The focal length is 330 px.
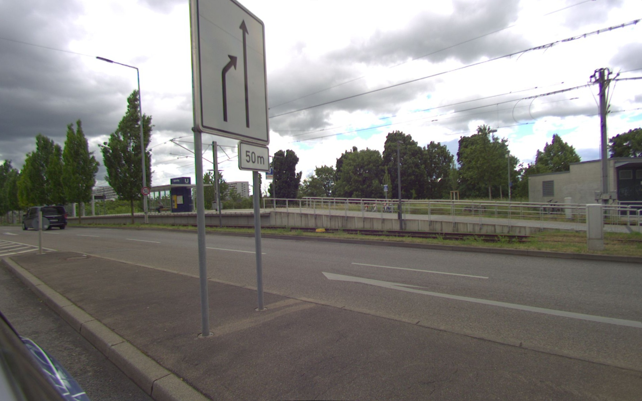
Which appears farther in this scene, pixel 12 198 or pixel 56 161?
pixel 12 198

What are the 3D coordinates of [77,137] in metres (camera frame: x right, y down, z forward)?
(-23.12, -5.87, 32.32)

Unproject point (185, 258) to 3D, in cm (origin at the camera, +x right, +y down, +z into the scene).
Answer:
(-378, 165, 962)

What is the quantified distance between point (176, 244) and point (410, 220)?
1148cm

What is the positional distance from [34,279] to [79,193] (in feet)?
101

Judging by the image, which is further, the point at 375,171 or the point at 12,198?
the point at 12,198

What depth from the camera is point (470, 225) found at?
52.3 ft

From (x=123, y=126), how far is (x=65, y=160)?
15.3 m

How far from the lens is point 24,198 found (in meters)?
41.7

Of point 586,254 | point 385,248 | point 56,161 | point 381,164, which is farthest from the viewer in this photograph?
point 381,164

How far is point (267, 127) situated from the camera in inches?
166

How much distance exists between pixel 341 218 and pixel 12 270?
606 inches

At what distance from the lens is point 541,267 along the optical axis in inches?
280

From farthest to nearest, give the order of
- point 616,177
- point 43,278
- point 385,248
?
1. point 616,177
2. point 385,248
3. point 43,278

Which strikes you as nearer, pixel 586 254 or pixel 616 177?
pixel 586 254

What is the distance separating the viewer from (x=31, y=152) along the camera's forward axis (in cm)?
4271

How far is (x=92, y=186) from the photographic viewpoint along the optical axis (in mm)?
32144

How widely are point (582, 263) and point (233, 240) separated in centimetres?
1166

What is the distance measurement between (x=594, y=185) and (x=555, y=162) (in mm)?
18135

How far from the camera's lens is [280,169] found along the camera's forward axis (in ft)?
188

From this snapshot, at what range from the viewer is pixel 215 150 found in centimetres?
3115

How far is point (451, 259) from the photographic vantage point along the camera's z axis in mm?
8313

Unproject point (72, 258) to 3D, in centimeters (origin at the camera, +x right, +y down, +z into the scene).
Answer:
(-673, 159, 921)
